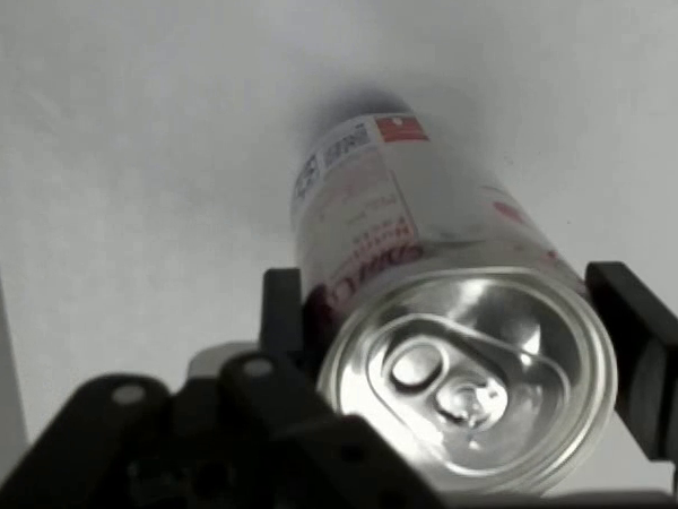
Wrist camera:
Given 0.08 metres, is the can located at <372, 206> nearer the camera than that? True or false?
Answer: False.
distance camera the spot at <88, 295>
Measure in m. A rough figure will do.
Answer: 0.27 metres.
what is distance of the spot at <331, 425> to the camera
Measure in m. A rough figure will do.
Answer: 0.10 metres.
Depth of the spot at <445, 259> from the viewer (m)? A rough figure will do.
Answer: 0.15 metres.
